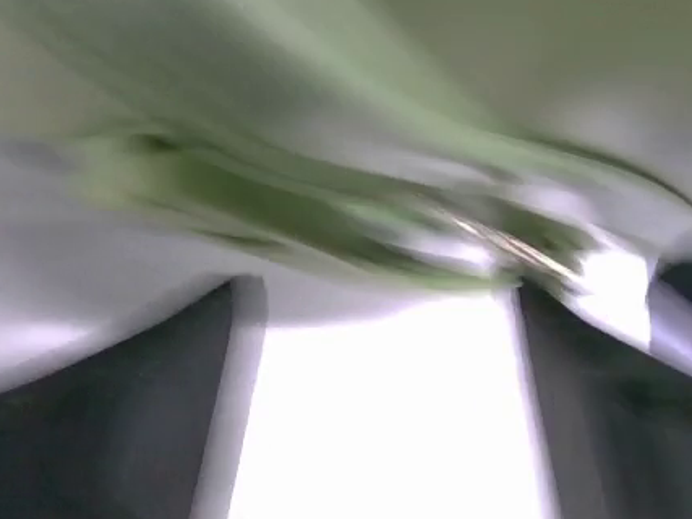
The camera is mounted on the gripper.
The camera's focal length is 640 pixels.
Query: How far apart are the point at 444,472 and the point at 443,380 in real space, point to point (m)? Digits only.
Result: 0.047
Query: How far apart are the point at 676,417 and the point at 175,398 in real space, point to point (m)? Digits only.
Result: 0.080
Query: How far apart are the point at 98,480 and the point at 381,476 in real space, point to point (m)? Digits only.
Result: 0.218
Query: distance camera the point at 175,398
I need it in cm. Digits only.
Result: 11.2
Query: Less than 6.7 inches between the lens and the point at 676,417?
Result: Yes.
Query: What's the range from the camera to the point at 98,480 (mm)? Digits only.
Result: 86
